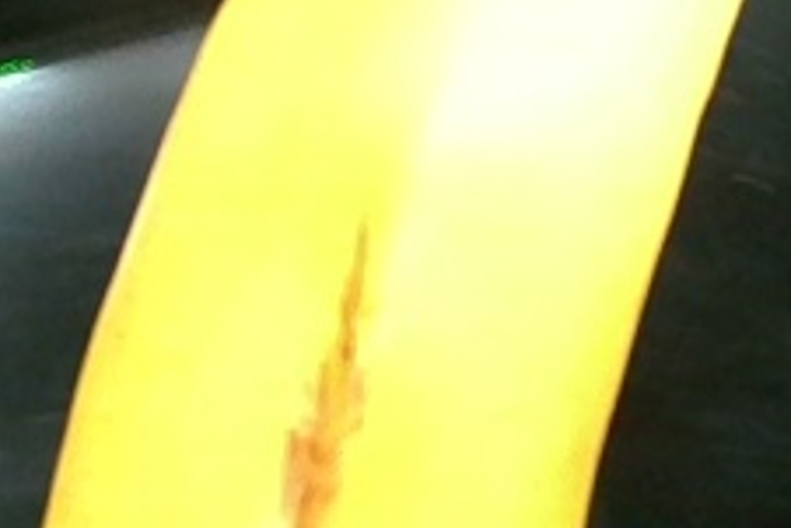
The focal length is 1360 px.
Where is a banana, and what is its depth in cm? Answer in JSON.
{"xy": [365, 323], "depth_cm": 10.1}
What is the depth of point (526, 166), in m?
0.105
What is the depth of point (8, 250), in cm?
30.9
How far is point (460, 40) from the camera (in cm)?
10.6
